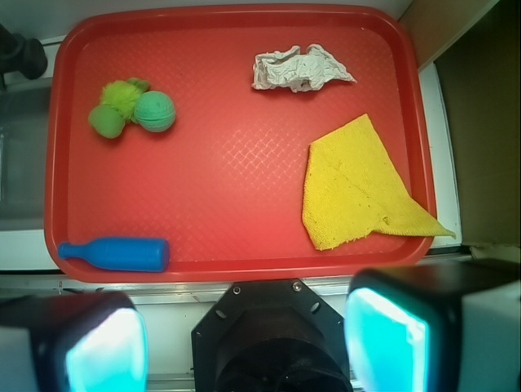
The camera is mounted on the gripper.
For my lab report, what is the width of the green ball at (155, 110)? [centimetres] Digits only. 3.9
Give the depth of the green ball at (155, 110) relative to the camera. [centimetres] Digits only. 25.3
